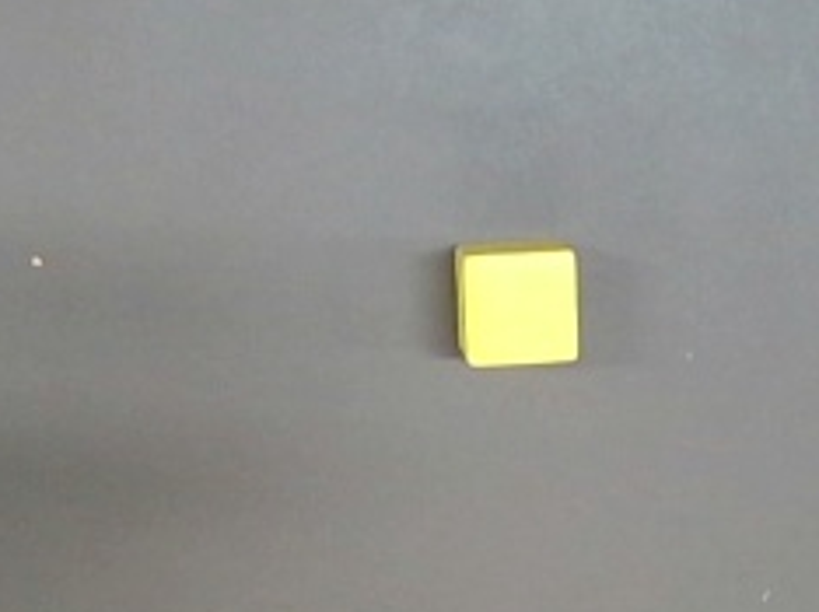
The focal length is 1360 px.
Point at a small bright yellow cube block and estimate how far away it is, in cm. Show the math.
Position in the image: (519, 288)
Edge pixels: (516, 243), (516, 365)
Apparent span = 365 − 243 = 122 px
True span ≈ 5.3 cm
Depth = focal length × true span ÷ apparent span = 1360 × 5.3 ÷ 122 = 59.1 cm
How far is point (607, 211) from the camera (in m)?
0.63
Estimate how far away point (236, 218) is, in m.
0.63
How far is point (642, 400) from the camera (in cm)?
64.9
